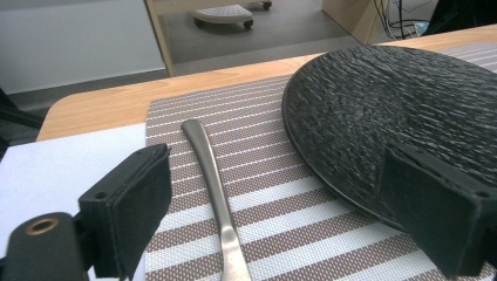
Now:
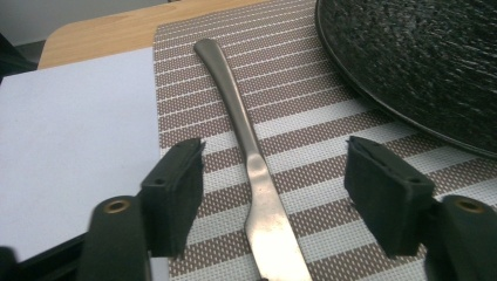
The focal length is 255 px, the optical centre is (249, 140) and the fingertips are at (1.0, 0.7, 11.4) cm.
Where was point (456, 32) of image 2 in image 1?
[394, 121]
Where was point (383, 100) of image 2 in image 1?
[332, 182]
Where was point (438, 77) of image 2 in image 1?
[379, 160]
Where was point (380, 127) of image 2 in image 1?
[328, 203]
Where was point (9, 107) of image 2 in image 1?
[10, 176]
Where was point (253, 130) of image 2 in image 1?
[227, 203]
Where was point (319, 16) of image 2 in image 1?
[285, 106]
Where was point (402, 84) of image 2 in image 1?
[350, 166]
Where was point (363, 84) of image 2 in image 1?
[317, 168]
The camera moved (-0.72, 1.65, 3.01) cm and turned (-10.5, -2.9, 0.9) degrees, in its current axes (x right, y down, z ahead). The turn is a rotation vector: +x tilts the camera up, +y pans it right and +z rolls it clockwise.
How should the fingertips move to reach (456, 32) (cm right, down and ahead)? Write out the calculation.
Match in image 1: (394, 121)
Lens distortion: small
Corrected for the turn = (394, 121) rotated by (10.5, 2.9, -0.9) degrees = (416, 69)
Disparity in x = 416 - 456 = -40 px
Pixels from centre = 416 - 249 = 167 px
Depth = (focal length · move right - pixels from centre · move ahead) / disparity = (255 · (-0.72) - 167 · 3.01) / (-40) = (-183.6 - 502.67) / (-40) = -686.27 / (-40) = 17.2 cm
Right of the camera ≈ 14.1 cm
Down from the camera ≈ -7.4 cm
Offset = (right, down, depth) - fingertips = (14.1, -7.4, 17.2) - (1.0, 0.7, 11.4) = (13.1, -8.1, 5.8) cm
Would the fingertips close on that exact spot? no
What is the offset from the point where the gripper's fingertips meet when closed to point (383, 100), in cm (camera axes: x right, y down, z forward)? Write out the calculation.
Match in image 1: (332, 182)
Lens distortion: small
Corrected for the turn = (332, 182) rotated by (10.5, 2.9, -0.9) degrees = (346, 134)
Disparity in x = 346 - 383 = -37 px
Pixels from centre = 346 - 249 = 97 px
Depth = (focal length · move right - pixels from centre · move ahead) / disparity = (255 · (-0.72) - 97 · 3.01) / (-37) = (-183.6 - 291.97) / (-37) = -475.57 / (-37) = 12.9 cm
Right of the camera = (x - centre x) · depth / focal length = (383 - 249) · 12.9 / 255 = 6.8 cm
Down from the camera = (y - centre y) · depth / focal length = (100 - 140) · 12.9 / 255 = -2.0 cm
Offset = (right, down, depth) - fingertips = (6.8, -2.0, 12.9) - (1.0, 0.7, 11.4) = (5.8, -2.7, 1.5) cm
Would the fingertips close on that exact spot? no
